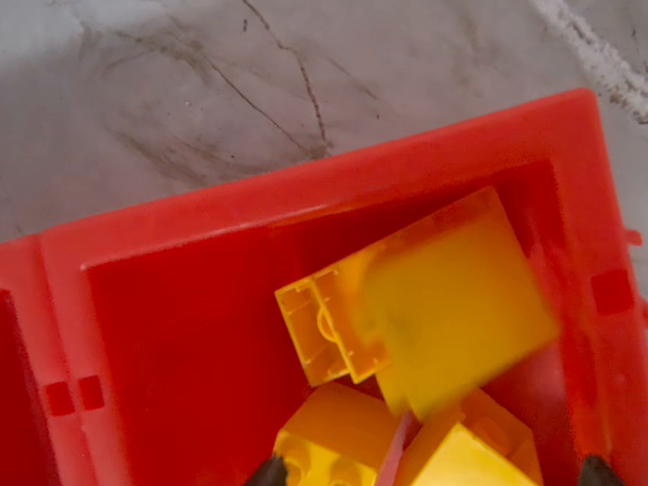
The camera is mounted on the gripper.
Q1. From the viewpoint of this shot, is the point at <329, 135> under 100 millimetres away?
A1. no

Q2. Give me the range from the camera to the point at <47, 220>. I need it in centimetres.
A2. 22.3 centimetres.

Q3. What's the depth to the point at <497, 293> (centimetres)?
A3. Close to 10.6 centimetres.

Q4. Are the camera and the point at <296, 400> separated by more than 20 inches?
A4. no

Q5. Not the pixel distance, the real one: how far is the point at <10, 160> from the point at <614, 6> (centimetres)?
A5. roughly 24.2 centimetres

